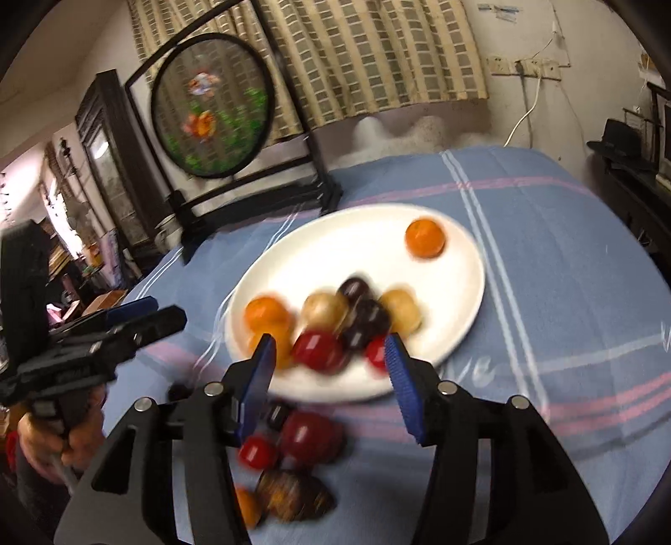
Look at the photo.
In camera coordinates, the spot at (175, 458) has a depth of 0.16 meters.
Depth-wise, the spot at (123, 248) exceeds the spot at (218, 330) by 1.18 meters.
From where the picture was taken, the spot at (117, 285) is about 1.47 meters away.
